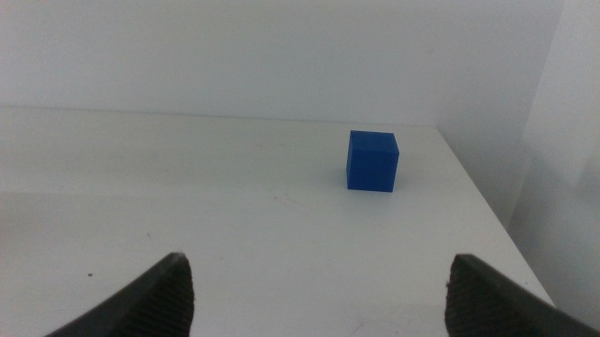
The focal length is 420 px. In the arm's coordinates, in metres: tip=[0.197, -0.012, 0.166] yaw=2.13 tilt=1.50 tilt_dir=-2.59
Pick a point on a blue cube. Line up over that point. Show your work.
Blue cube: pixel (373, 153)
Spot straight below the gripper: below the picture
Offset right in the picture ≈ 0.076 m
Offset up in the picture ≈ 0.321 m
Picture right, in the arm's axes = (cos(yaw), sin(yaw)) = (cos(2.13), sin(2.13)) = (-0.531, 0.848)
Picture up, in the arm's axes = (-sin(yaw), cos(yaw)) = (-0.848, -0.531)
Move = offset right × picture right + offset up × picture up = 0.076 × (-0.531, 0.848) + 0.321 × (-0.848, -0.531) = (-0.313, -0.106) m
Target = tip + move = (0.197, -0.012) + (-0.313, -0.106) = (-0.116, -0.118) m
Length of the move = √((-0.313)² + (-0.106)²) = 0.330 m
Lined up to begin with (within 0.02 m)? 0.330 ≥ 0.02, so no
